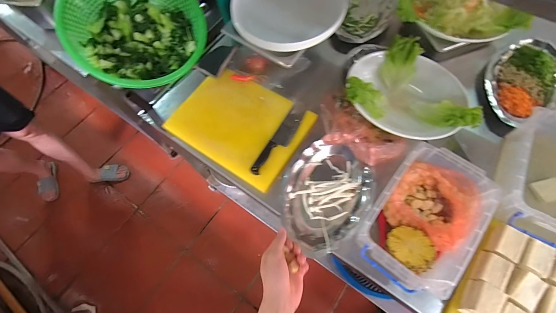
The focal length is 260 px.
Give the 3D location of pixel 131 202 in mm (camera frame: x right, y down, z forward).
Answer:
(-884, 276, 1592)

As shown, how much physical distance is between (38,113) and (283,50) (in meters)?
2.214

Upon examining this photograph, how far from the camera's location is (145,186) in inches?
64.36

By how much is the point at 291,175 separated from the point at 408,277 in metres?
0.362

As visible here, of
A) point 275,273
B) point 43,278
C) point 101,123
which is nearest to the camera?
point 275,273

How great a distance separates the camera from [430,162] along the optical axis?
0.685m

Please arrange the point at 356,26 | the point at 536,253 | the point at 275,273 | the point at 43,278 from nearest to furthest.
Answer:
the point at 275,273, the point at 536,253, the point at 356,26, the point at 43,278

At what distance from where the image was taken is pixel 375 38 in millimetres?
940

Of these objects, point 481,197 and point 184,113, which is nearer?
point 481,197

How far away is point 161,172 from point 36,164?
744mm

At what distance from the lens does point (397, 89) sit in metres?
0.839

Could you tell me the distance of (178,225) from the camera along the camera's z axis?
1585 millimetres

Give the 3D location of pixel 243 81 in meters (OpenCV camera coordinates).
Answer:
(-0.115, -0.255, 0.892)

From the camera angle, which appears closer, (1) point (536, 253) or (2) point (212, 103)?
(1) point (536, 253)

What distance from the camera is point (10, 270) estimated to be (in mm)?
1370

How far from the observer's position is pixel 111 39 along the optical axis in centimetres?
100.2

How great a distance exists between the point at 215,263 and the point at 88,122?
1.244 meters

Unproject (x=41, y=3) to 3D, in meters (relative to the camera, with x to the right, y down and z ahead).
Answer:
(-0.893, -0.576, 0.997)

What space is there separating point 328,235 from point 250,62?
632mm

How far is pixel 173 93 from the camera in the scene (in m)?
0.927

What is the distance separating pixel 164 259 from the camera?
1542 millimetres

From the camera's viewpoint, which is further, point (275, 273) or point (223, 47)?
point (223, 47)

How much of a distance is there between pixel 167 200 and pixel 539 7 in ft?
5.581
